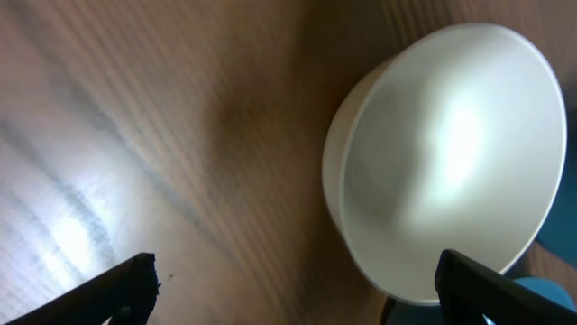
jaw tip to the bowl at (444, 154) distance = 20.4 cm
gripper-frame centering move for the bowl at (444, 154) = 13.1 cm right / 3.0 cm down
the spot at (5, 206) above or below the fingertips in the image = above
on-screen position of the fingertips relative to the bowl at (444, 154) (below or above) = below
